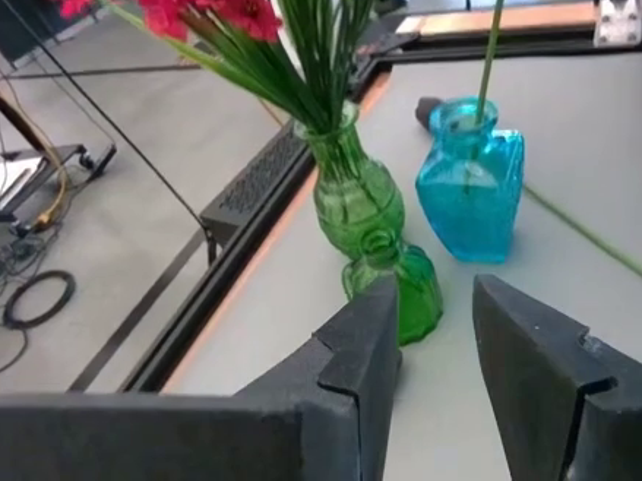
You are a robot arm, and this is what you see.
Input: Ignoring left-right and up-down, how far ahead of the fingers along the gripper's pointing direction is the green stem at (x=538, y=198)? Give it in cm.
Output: about 31.4 centimeters
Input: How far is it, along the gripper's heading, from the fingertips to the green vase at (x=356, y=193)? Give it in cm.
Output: about 25.9 centimeters
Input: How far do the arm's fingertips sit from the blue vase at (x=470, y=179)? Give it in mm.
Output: about 228 millimeters
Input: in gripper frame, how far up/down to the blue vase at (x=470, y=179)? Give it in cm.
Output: down 2.8 centimeters
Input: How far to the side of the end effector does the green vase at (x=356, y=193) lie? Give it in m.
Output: left 0.039 meters
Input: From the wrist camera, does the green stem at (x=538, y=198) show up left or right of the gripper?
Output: right
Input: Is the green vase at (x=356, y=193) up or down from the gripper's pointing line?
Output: down
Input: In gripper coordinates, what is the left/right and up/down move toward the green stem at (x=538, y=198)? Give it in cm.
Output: right 12.2 centimeters and down 7.0 centimeters
